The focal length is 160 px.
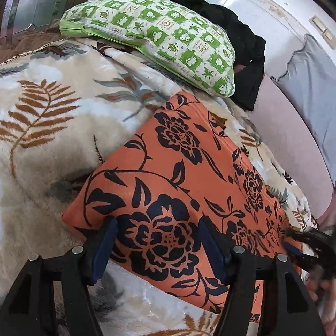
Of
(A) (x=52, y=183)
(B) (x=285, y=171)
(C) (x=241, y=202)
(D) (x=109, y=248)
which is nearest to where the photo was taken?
(D) (x=109, y=248)

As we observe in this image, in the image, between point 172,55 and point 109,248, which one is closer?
point 109,248

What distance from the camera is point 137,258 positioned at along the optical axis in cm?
10.5

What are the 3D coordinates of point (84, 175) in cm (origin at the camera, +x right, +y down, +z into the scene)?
(-8.1, 0.7, 13.8)

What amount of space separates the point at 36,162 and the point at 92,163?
0.194 feet

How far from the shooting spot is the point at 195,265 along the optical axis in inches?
4.51

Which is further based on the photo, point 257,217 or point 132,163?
point 257,217

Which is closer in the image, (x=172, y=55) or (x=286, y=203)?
(x=172, y=55)

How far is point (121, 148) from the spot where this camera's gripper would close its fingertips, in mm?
68

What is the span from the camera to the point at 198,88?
1.266 ft

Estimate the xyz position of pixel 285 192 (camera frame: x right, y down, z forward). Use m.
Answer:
(0.364, 0.069, 0.385)

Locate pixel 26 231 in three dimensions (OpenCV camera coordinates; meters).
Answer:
(-0.113, 0.049, 0.081)

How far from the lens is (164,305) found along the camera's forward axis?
4.33 inches

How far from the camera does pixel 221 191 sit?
0.181 metres

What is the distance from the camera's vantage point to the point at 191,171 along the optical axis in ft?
0.542

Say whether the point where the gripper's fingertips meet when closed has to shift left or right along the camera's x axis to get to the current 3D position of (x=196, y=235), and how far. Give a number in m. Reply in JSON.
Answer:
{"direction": "right", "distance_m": 0.035}

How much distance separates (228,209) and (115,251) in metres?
0.133

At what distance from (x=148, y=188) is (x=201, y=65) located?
301 millimetres

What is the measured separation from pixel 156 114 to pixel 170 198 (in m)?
0.108

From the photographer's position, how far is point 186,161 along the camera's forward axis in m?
0.168

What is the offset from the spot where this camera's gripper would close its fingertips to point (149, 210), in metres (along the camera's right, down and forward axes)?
(-0.005, -0.010, -0.011)

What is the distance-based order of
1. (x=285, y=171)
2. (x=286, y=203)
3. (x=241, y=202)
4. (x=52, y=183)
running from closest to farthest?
(x=52, y=183), (x=241, y=202), (x=286, y=203), (x=285, y=171)

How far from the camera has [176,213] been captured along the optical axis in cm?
12.7

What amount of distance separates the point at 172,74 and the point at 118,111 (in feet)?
0.767

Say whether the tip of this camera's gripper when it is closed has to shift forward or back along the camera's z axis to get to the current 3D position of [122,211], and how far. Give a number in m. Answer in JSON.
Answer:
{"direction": "back", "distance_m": 0.021}

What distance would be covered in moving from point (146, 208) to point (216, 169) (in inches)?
4.56

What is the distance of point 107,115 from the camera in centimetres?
19.1
